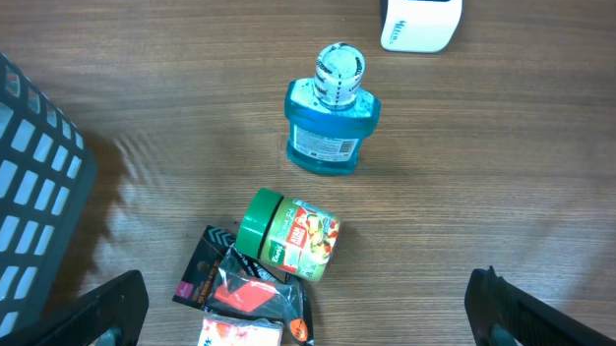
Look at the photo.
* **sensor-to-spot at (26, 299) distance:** 271 millimetres
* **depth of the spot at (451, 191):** 364 millimetres
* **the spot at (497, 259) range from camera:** 340 millimetres
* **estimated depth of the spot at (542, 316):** 66 millimetres
